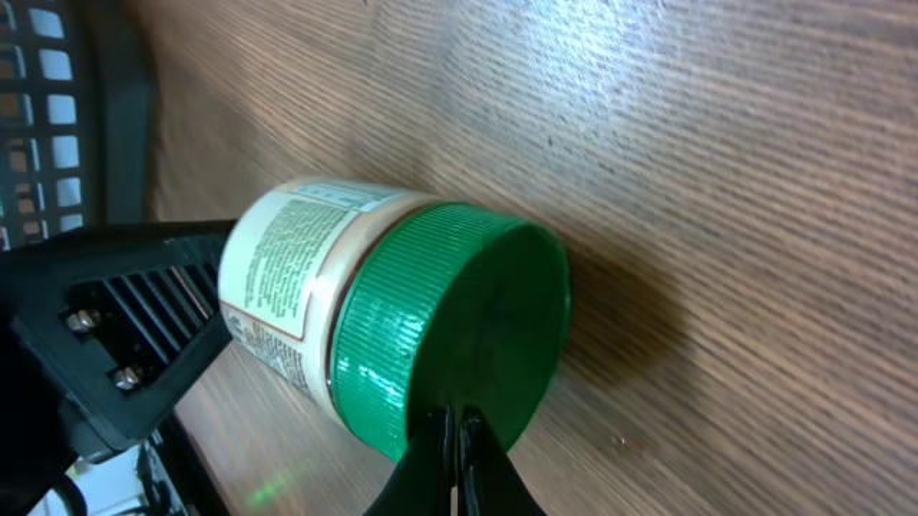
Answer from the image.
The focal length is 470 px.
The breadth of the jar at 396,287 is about 5.6 centimetres.
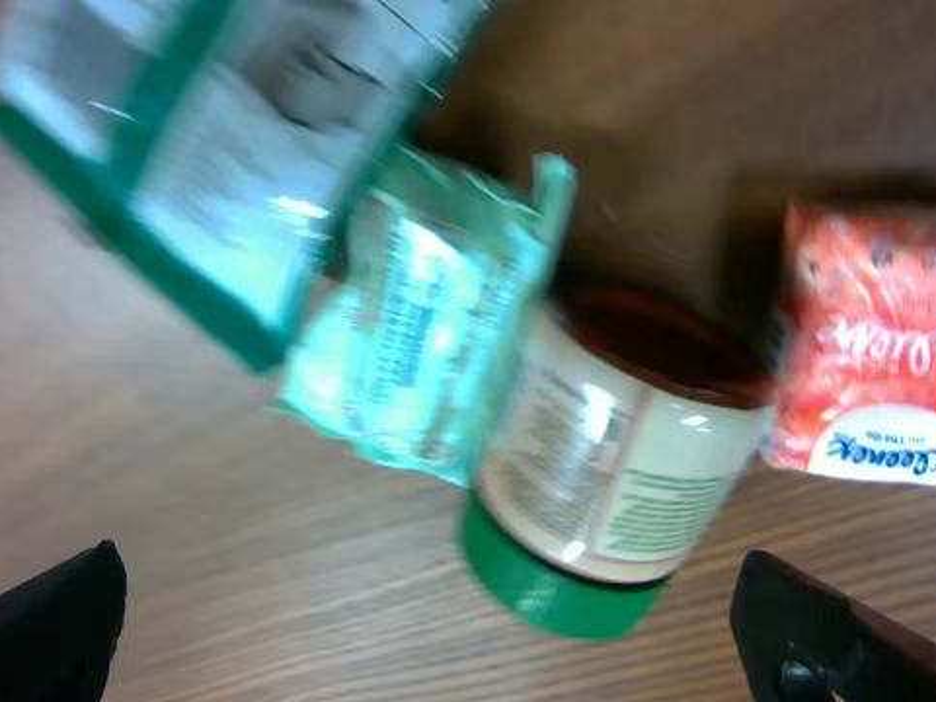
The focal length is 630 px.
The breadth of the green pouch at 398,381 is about 5.2 centimetres.
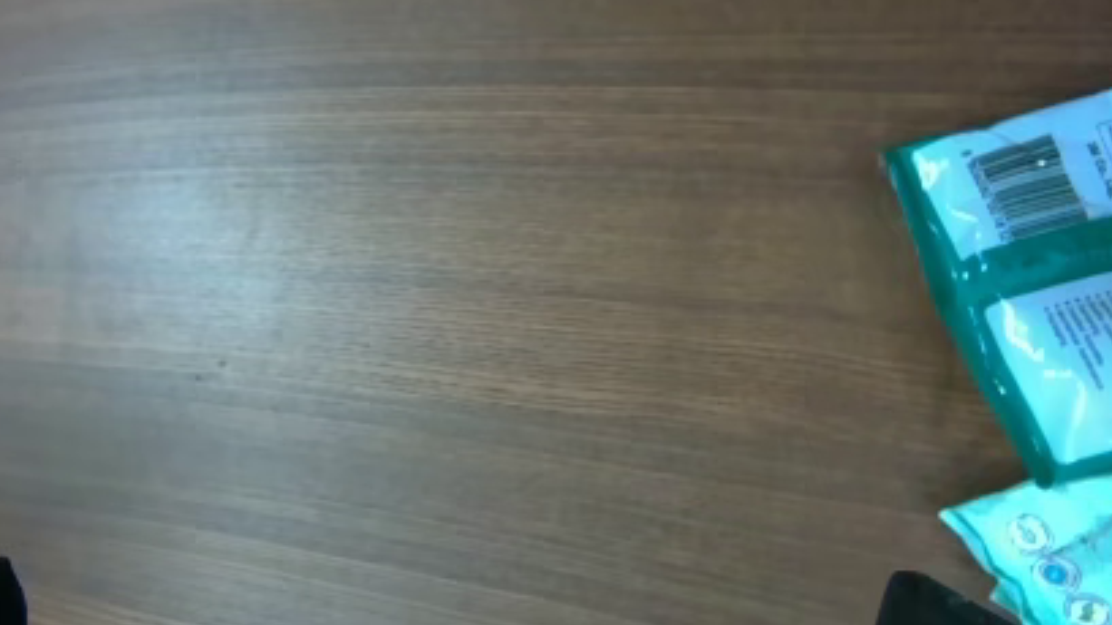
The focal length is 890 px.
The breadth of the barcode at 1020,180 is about 2.9 centimetres.
